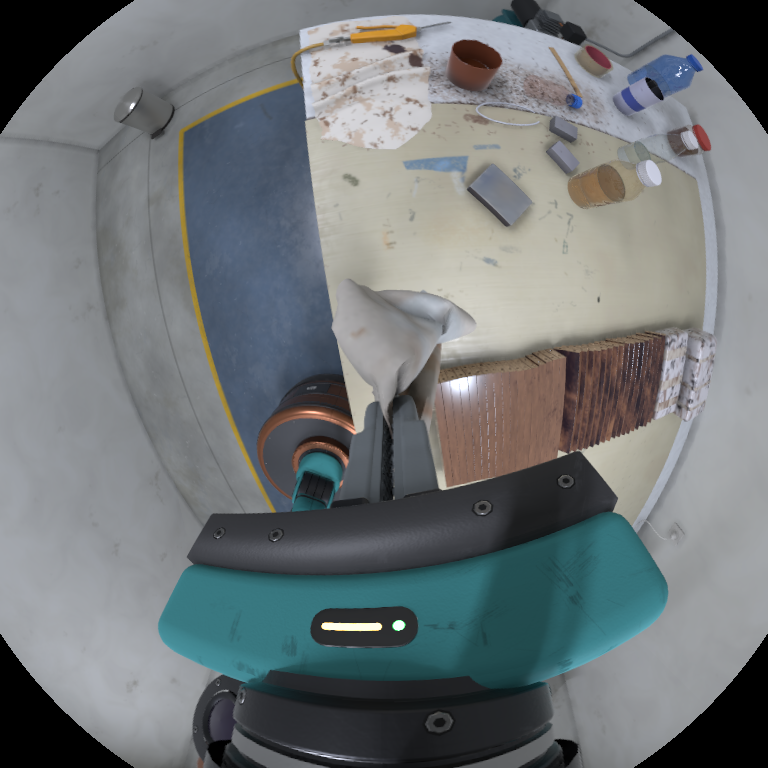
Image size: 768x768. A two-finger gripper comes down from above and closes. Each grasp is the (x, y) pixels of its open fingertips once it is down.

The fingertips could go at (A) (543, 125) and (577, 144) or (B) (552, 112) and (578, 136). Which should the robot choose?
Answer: A

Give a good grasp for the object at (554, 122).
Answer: [[547, 118], [574, 143]]

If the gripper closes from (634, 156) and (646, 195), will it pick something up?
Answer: Yes

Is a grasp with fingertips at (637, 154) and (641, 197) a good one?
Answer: Yes

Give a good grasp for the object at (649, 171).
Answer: [[632, 157], [647, 194]]

